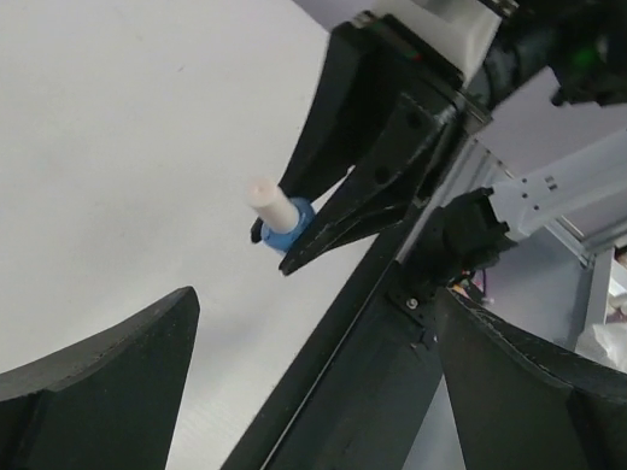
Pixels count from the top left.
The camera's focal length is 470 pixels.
Compute the depth of the point at (x=405, y=301) in camera coordinates.
Approx. 60.7 cm
Compute the depth of the point at (x=402, y=282) in camera coordinates.
Approx. 61.7 cm
Compute the depth of the point at (x=291, y=452) in camera coordinates.
Approx. 46.7 cm
Compute the depth of the point at (x=504, y=438) in camera coordinates.
Approx. 9.2 cm
Compute the depth of the point at (x=605, y=207) in camera coordinates.
Approx. 78.7 cm
